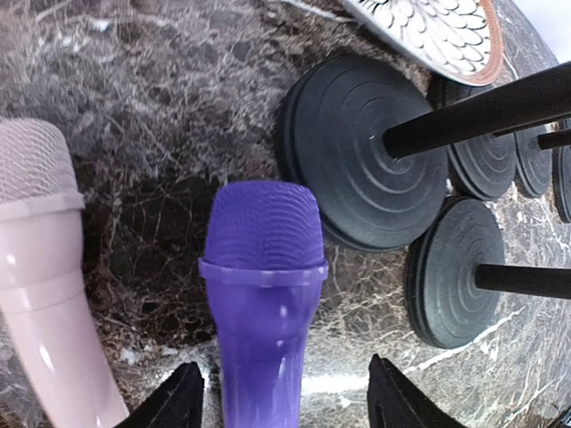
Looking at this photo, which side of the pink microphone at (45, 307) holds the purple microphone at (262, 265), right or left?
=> Right.
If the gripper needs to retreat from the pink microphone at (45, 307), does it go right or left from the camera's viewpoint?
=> Right.
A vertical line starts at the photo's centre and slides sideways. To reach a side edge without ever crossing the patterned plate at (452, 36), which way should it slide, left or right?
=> Left.
